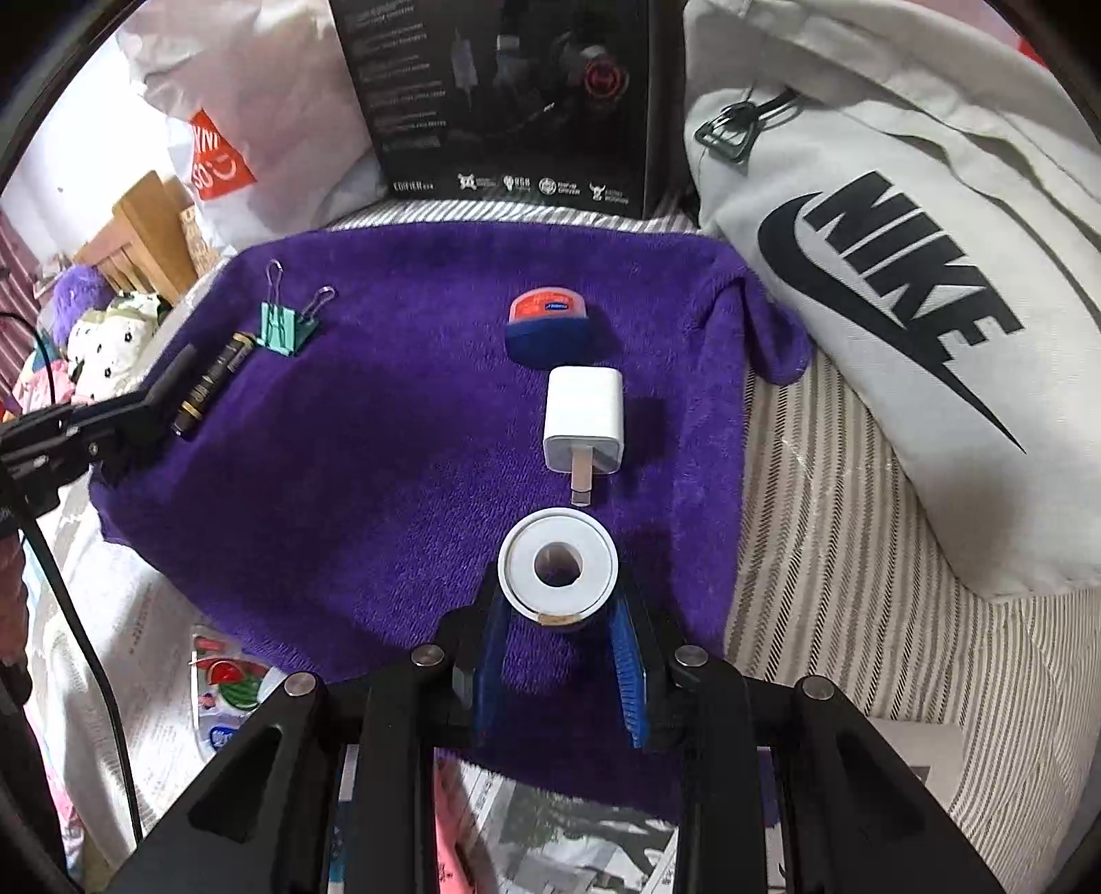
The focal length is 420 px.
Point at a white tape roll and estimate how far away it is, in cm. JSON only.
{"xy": [556, 563], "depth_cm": 10.7}
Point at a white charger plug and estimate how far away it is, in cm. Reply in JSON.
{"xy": [583, 426], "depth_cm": 13.3}
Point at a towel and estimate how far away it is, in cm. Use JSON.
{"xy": [342, 500], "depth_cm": 15.6}
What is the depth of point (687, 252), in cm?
16.2
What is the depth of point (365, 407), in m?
0.177
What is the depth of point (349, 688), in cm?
6.9
